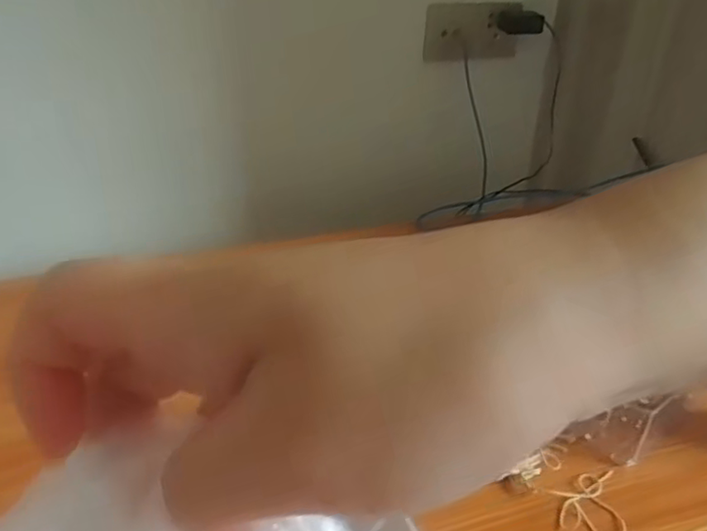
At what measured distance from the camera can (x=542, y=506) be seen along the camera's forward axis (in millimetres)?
531

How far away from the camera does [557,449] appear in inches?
23.27

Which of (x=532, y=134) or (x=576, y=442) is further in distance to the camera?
(x=532, y=134)

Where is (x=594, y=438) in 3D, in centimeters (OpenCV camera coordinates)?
(22.8, 16.4, 58.4)

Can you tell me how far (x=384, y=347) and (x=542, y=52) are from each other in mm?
1108

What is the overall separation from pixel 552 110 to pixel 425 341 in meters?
1.104

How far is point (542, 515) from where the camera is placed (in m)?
0.526

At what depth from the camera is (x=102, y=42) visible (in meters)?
1.096

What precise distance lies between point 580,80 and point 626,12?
0.131 metres

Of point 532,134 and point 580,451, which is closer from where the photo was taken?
point 580,451

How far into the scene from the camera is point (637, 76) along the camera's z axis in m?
0.913

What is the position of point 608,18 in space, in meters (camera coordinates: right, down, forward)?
(0.390, -0.377, 0.953)

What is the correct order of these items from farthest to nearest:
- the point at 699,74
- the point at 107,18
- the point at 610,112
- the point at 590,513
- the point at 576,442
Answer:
the point at 107,18, the point at 610,112, the point at 699,74, the point at 576,442, the point at 590,513

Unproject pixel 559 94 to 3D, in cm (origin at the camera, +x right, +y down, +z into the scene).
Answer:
(35.8, -29.6, 108.1)

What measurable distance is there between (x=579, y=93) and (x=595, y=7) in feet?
0.432

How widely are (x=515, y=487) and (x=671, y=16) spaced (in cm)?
67.7

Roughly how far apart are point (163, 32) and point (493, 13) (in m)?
0.589

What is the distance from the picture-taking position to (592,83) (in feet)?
3.288

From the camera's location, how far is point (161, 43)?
1.140 m

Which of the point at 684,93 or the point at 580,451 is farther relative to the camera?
the point at 684,93

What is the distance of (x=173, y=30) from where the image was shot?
1.145 meters

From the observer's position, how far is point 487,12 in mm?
1038

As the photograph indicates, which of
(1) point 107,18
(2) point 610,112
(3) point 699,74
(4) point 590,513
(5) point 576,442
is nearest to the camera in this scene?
(4) point 590,513
